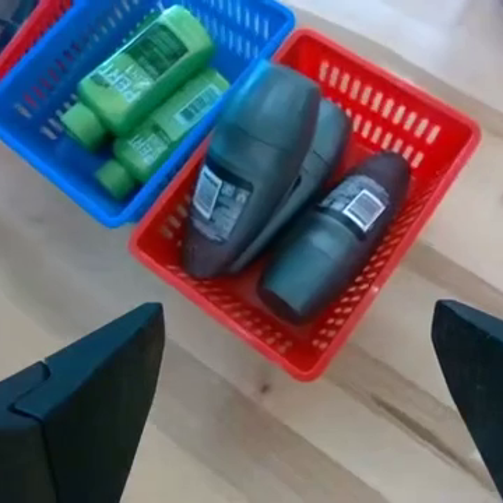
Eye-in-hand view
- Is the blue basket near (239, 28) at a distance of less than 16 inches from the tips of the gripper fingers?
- Yes.
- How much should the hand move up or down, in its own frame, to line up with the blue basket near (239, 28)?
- 3.3 inches up.
